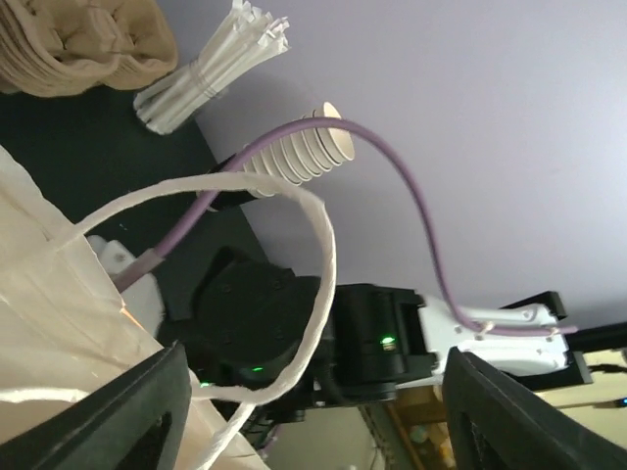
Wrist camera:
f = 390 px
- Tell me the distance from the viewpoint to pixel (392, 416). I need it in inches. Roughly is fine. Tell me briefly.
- Pixel (392, 416) is at a depth of 122 in.
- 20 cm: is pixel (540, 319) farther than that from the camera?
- yes
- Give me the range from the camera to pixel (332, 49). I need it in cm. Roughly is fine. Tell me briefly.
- Seen from the camera, pixel (332, 49) lies at a depth of 62 cm.
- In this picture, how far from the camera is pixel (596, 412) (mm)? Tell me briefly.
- The range from the camera to pixel (596, 412) is 2289 mm.
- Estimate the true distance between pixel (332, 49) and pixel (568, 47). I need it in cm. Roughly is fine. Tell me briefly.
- Pixel (332, 49) and pixel (568, 47) sit about 34 cm from each other.
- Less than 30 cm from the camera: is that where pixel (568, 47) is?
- no
